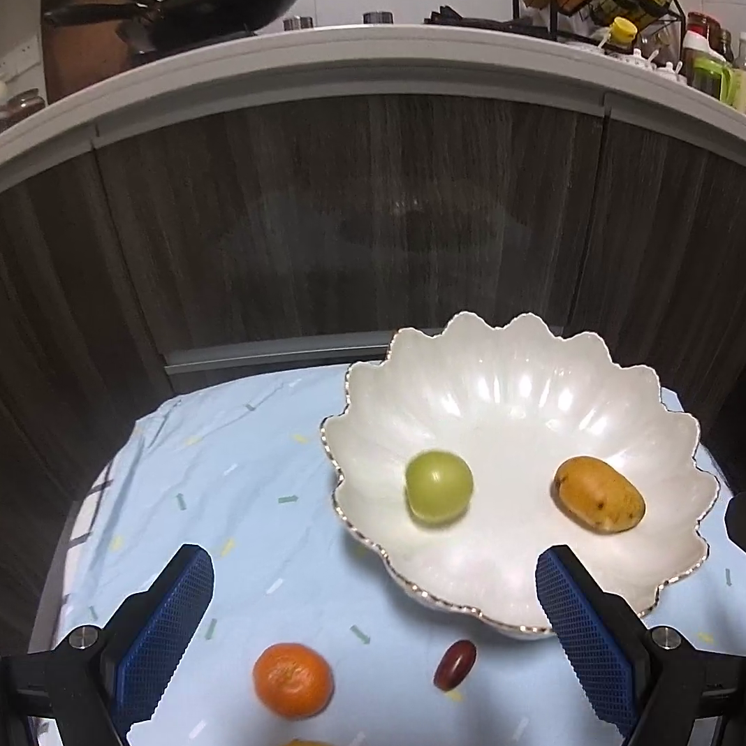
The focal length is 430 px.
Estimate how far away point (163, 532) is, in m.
0.30
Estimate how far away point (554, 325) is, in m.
0.56
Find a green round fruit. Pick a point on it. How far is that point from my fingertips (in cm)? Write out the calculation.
Where the fingertips would meet: pixel (373, 542), depth ≈ 13.1 cm
Green round fruit: pixel (439, 480), depth ≈ 27.3 cm
Forward = object depth - fingertip depth = 27.3 - 13.1 = 14.2 cm
Right of the fingertips ≈ 4.3 cm
Down from the fingertips ≈ -0.3 cm
Distance = √(forward² + right² + down²) = √(14.2² + 4.3² + (-0.3)²) = 14.8 cm
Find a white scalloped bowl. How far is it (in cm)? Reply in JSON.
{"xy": [517, 399], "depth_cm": 36.8}
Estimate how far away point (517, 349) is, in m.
0.37
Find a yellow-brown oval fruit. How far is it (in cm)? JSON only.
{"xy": [590, 490], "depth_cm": 26.9}
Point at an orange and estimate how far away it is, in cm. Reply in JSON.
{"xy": [292, 676], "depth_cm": 20.0}
